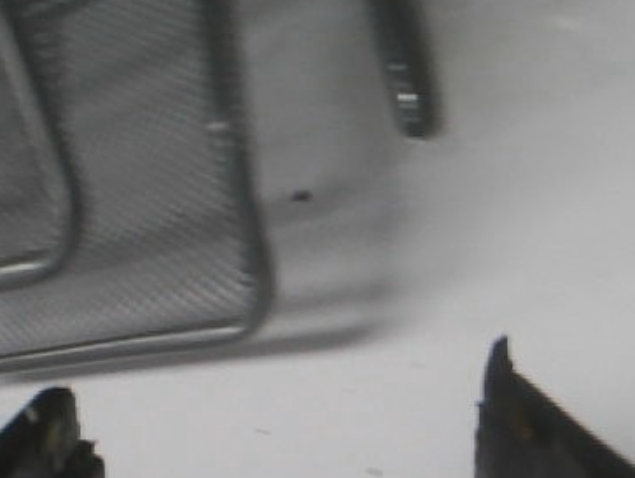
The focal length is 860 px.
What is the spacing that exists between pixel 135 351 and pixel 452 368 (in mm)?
90

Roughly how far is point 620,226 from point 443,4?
8.4 centimetres

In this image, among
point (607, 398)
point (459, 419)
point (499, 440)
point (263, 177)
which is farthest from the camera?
point (263, 177)

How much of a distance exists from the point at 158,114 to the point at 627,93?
163 mm

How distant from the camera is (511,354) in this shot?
229 millimetres

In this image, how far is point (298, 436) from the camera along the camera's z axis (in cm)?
26.4

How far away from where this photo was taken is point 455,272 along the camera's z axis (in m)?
0.242

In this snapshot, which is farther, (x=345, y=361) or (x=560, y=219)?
(x=345, y=361)

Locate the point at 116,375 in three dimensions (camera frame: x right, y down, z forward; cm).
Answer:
(-7.4, 5.0, 31.4)

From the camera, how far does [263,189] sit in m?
0.284

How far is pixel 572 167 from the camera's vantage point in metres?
0.227

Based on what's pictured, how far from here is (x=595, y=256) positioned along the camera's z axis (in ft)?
0.723

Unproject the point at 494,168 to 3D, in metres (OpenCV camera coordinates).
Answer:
(0.048, -0.019, 0.239)

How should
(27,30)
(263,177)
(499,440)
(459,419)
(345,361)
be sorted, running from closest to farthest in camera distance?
(499,440) → (27,30) → (459,419) → (345,361) → (263,177)

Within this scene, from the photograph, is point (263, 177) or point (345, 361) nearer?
point (345, 361)

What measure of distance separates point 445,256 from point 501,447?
0.469 feet

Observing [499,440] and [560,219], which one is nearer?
[499,440]

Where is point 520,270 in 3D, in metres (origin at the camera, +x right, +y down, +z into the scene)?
(0.053, 0.008, 0.231)

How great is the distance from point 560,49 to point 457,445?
109 millimetres

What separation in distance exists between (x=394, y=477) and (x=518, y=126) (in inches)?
4.02

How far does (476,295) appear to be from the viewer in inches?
9.34

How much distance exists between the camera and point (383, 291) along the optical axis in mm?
253

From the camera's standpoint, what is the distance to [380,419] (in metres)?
0.249
